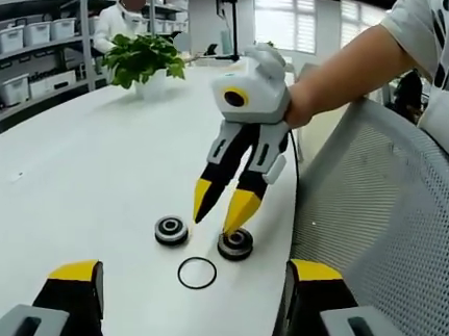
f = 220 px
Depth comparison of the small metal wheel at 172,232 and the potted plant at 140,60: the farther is the potted plant.
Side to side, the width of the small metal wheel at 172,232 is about 4.2 centimetres.
